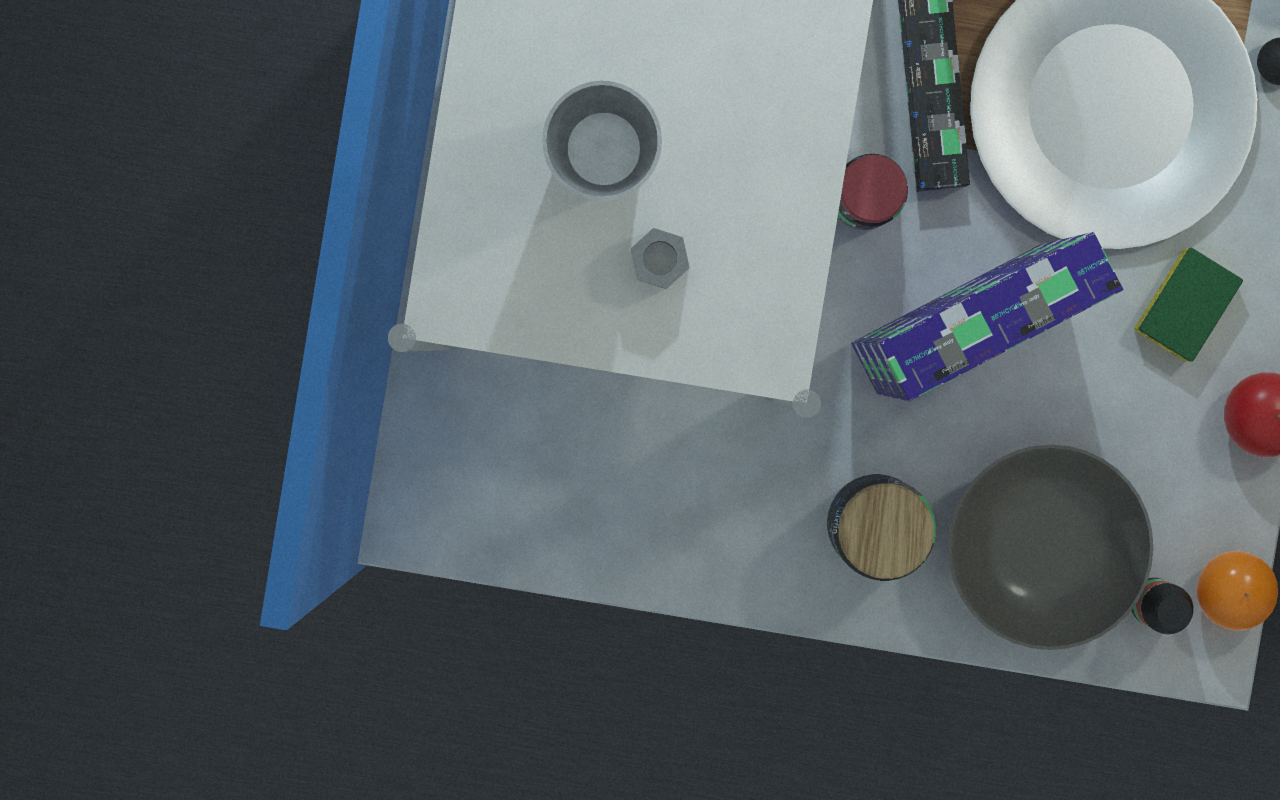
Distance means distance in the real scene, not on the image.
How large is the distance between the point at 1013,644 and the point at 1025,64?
52.4 cm

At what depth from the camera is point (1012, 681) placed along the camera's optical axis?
310.0 cm

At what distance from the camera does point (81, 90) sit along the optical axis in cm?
308.6

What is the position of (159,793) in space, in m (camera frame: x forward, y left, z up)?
(3.105, 0.576, -0.472)

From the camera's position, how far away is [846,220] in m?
2.295

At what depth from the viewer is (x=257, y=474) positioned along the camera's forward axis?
309.6 centimetres

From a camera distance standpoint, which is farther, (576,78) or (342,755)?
(342,755)

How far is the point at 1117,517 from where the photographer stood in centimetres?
232.4

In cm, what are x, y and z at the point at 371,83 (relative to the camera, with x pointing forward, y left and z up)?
(188.7, 19.6, 23.1)

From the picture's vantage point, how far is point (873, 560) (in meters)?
2.241

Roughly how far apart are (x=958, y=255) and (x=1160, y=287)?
0.183 metres

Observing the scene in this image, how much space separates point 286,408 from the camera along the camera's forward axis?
121.83 inches

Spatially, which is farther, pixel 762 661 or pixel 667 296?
pixel 762 661

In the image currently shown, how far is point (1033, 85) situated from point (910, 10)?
13.5 cm

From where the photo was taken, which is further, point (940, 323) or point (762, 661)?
point (762, 661)

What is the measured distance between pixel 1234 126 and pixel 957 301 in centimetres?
41.3

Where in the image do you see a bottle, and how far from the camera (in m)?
(1164, 607), 2.256 m

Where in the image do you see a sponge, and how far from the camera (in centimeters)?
(1188,304), 231.2 centimeters

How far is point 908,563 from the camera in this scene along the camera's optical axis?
2241 mm
